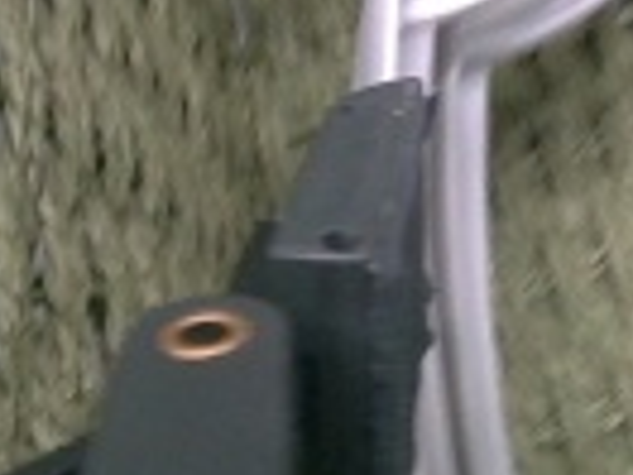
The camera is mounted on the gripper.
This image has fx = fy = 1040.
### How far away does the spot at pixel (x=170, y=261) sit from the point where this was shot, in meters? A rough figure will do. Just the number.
0.17

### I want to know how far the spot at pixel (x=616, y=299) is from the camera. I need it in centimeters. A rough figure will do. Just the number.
20

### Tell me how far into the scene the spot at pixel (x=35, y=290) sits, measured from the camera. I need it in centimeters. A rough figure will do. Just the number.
13

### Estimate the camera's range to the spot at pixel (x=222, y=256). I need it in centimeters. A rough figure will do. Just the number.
20

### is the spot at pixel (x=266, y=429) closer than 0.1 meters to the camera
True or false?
true

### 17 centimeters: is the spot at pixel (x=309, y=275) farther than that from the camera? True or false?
false

